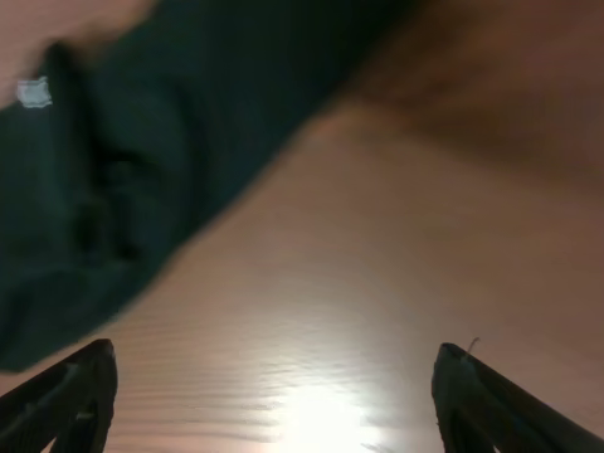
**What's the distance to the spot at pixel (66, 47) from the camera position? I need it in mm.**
About 264 mm from the camera.

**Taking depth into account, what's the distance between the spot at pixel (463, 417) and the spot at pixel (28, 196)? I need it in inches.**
It comes to 11.6 in.

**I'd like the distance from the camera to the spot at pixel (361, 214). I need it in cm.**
Around 22.7 cm.

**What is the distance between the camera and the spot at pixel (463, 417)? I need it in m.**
0.084 m, roughly.

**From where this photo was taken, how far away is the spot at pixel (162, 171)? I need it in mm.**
About 251 mm.

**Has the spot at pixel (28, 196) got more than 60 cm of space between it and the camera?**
No.

